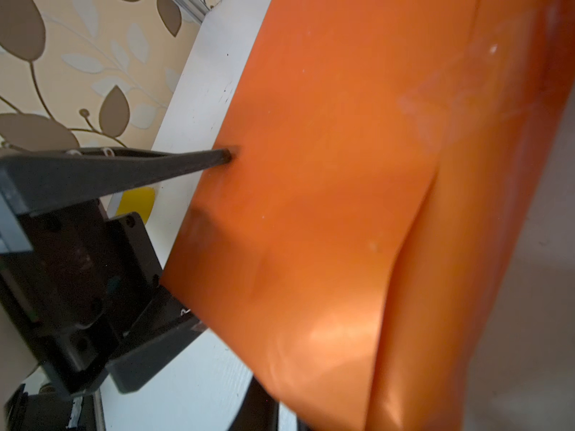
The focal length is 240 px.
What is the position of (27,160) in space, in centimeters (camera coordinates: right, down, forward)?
(-9.3, -1.9, 8.6)

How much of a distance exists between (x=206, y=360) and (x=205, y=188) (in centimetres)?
15.5

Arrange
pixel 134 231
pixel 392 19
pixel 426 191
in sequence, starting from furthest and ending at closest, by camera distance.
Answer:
pixel 134 231 → pixel 392 19 → pixel 426 191

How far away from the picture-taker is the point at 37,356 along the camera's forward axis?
0.345 ft

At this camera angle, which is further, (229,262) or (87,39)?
(87,39)

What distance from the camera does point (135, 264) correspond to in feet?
0.479

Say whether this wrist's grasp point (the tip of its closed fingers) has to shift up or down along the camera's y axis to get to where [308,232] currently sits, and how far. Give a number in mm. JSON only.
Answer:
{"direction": "up", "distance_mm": 44}

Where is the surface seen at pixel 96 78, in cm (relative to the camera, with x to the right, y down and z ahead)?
(-43.1, -28.8, 53.4)

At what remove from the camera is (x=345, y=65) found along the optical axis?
8.4cm

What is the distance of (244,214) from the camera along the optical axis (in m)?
0.096

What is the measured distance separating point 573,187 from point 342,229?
0.097 meters

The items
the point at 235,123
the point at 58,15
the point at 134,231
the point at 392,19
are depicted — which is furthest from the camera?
the point at 58,15

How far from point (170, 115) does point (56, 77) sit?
22.7cm

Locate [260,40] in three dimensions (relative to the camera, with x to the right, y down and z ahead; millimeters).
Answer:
(-16, -95, 138)

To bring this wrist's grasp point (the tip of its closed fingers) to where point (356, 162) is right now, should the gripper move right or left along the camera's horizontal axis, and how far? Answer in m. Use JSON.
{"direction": "right", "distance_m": 0.021}

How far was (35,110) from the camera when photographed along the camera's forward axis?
1.585 ft

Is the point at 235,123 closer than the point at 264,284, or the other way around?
the point at 264,284

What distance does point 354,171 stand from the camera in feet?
0.222

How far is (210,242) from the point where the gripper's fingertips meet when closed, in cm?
5.1

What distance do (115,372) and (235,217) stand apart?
86mm

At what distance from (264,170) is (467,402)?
11.6 centimetres

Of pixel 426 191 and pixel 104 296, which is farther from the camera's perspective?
pixel 104 296

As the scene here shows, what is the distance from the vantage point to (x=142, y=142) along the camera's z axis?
0.618 meters

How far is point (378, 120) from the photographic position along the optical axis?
6.7 cm

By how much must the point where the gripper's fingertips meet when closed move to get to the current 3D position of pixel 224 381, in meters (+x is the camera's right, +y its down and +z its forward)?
(-0.047, 0.070, 0.090)

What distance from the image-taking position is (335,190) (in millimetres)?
70
